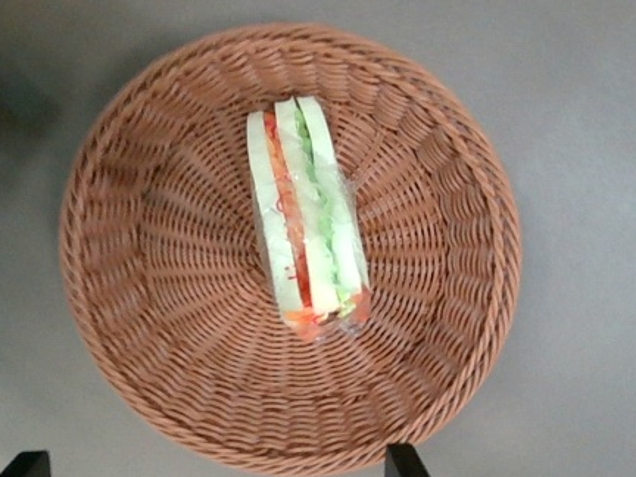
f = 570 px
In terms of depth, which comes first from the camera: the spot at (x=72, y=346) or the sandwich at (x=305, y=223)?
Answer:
The closer one is the sandwich at (x=305, y=223).
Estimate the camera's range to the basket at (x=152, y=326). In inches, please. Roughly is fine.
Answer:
The camera is 16 in from the basket at (x=152, y=326).
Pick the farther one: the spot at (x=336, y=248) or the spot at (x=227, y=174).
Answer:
The spot at (x=227, y=174) is deeper.
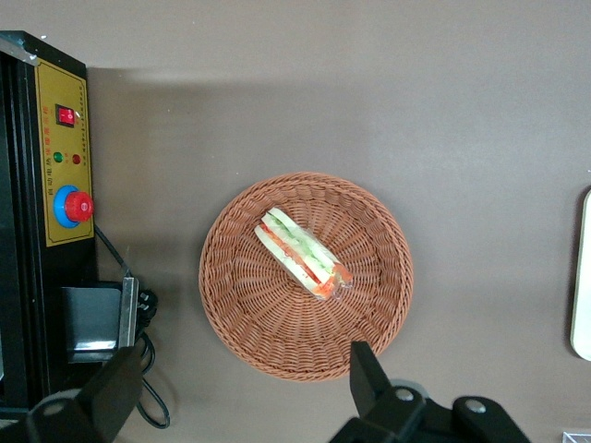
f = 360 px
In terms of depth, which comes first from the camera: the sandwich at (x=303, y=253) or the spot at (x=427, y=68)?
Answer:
The closer one is the sandwich at (x=303, y=253).
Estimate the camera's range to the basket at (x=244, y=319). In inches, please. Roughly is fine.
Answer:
The camera is 21 in from the basket at (x=244, y=319).
